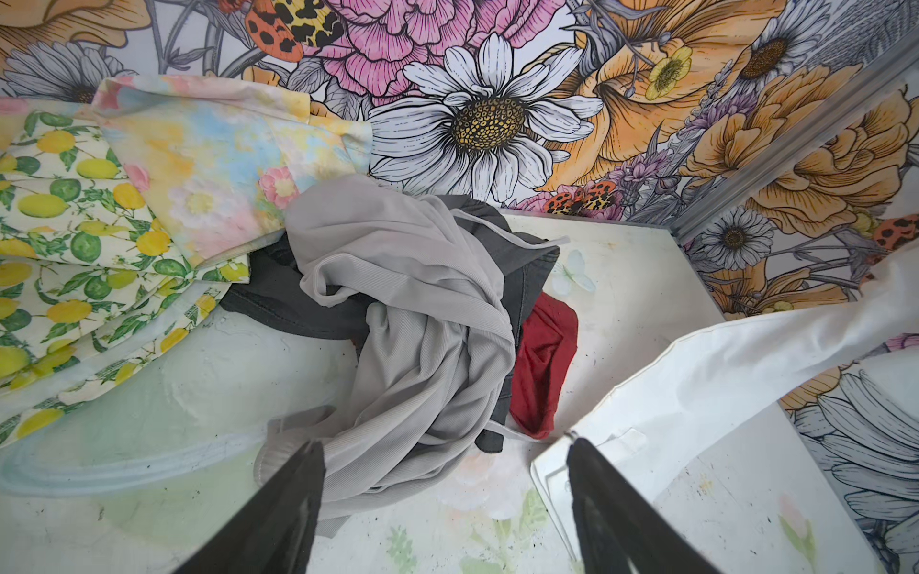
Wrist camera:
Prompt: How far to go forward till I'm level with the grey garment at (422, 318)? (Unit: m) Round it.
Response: 0.16 m

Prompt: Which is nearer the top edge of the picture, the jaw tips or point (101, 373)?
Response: point (101, 373)

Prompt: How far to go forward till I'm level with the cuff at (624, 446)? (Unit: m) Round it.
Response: 0.19 m

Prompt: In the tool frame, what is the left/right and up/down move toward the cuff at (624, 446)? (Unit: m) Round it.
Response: right by 0.21 m / down by 0.24 m

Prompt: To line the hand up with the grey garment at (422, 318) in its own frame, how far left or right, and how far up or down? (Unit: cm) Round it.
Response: left by 2 cm / down by 6 cm

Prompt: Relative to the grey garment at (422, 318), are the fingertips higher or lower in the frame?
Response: lower

